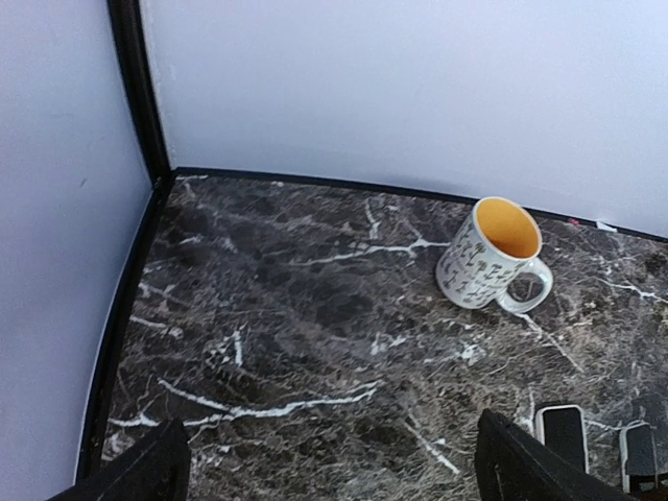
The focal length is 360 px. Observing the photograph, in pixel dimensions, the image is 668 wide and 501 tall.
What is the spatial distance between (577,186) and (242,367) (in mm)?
615

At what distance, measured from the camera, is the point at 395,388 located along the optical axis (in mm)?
360

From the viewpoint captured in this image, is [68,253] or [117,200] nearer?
[68,253]

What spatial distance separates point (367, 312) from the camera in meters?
0.408

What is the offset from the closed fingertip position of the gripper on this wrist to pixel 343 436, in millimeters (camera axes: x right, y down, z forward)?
(16, 130, 232)

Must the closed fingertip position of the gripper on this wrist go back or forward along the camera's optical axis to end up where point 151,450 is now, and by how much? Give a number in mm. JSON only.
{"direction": "back", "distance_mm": 17}

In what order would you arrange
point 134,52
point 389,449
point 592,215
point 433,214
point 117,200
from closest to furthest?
1. point 389,449
2. point 134,52
3. point 117,200
4. point 433,214
5. point 592,215

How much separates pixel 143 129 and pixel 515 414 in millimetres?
602

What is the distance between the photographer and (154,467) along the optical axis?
7.5 centimetres

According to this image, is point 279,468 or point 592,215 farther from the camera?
point 592,215

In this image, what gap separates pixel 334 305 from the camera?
0.408 m

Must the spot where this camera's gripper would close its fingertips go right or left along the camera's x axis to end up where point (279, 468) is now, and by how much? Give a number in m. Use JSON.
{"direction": "left", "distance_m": 0.047}

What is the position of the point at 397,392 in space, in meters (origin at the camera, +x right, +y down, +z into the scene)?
(0.076, 0.150, 0.357)

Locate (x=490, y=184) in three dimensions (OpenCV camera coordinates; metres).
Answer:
(0.270, -0.110, 0.539)

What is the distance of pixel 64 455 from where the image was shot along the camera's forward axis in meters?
0.263

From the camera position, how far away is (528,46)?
0.347 meters

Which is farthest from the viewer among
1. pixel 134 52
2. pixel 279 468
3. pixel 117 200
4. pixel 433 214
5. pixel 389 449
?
pixel 433 214

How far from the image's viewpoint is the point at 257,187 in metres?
0.494

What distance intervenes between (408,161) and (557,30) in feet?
0.949

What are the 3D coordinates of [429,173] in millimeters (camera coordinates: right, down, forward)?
(160, -120, 529)

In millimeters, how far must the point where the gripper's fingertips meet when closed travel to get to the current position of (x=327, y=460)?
264

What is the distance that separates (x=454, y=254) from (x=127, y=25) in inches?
18.36

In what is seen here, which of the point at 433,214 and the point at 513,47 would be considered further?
the point at 433,214

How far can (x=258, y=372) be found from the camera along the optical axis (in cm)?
35.2

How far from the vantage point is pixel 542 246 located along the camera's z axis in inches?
20.01

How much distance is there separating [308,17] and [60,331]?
42.9 centimetres

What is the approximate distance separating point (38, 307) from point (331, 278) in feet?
1.061
